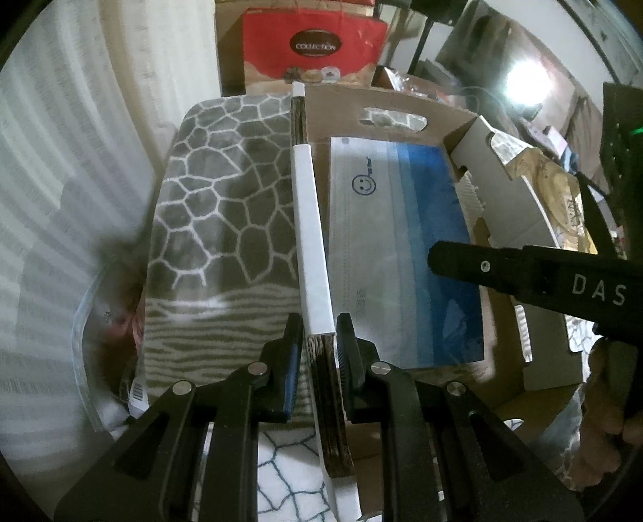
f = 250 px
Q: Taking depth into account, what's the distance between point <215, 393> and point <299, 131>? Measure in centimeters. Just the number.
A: 14.2
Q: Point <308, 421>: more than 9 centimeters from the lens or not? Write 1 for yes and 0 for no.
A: 1
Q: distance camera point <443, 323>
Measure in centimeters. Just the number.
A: 15.2
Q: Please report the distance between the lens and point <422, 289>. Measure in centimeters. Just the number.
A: 16.1
